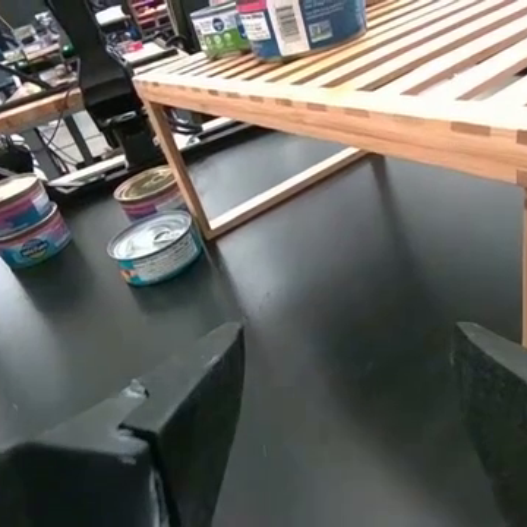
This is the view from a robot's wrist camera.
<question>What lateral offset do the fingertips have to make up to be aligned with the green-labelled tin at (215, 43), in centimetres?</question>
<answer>left by 7.9</answer>
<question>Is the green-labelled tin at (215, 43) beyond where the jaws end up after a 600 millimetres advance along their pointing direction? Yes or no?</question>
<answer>No.</answer>
